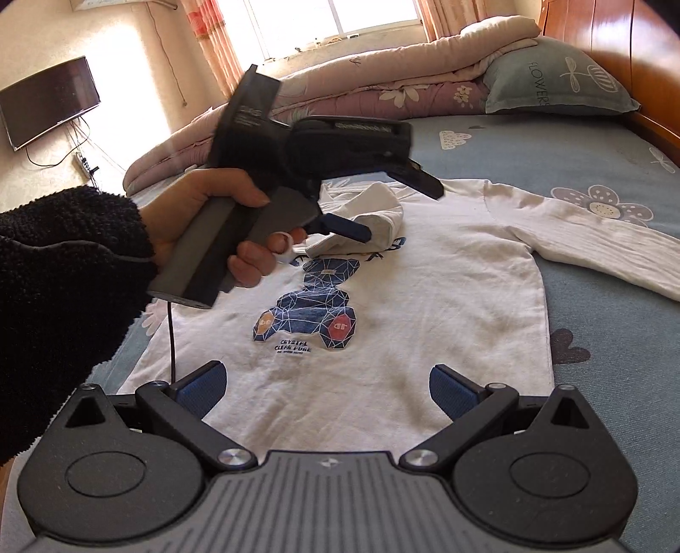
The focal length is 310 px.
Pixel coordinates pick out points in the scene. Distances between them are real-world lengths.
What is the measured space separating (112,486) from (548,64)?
95.0 cm

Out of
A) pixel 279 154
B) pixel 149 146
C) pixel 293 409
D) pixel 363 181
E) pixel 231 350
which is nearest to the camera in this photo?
pixel 279 154

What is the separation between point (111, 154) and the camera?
1.690 meters

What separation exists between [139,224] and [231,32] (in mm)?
2843

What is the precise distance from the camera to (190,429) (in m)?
0.065

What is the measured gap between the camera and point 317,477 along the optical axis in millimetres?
53

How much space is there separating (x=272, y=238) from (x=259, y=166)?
0.053 m

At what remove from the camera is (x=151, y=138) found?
1999mm

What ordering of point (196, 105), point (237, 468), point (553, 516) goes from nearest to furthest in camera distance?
point (553, 516), point (237, 468), point (196, 105)

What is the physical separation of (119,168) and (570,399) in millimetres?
2481

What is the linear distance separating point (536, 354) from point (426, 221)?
0.704 ft

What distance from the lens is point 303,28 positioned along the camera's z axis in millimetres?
1969

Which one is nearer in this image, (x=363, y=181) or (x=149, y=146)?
(x=363, y=181)

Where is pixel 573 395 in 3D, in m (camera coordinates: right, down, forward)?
(0.072, 0.031, 0.069)

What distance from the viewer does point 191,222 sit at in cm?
19.8

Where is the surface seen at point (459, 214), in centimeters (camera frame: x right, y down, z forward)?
(15.7, -9.4, 35.3)

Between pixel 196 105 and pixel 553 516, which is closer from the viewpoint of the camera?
pixel 553 516

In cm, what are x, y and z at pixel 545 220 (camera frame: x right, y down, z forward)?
(25.7, -8.6, 30.7)

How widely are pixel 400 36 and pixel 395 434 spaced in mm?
2617

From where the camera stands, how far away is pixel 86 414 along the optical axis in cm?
6.7

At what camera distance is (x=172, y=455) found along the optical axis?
0.053 meters

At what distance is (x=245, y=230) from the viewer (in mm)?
211
